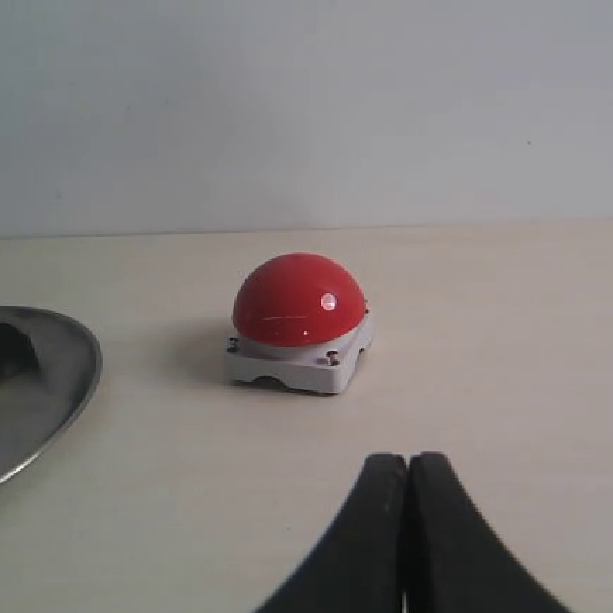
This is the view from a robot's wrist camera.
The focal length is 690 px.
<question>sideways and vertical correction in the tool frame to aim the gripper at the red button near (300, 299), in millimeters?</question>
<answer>left by 63 mm, down by 74 mm</answer>
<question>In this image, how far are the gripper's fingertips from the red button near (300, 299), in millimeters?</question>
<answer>334 mm</answer>
